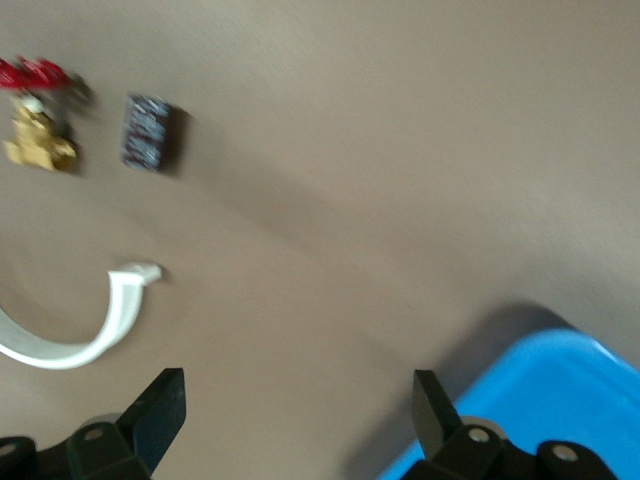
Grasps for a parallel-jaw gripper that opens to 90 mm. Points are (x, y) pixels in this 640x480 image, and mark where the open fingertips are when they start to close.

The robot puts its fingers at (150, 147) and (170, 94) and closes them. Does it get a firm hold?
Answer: No

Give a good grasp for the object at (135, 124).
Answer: [[123, 123], [194, 148]]

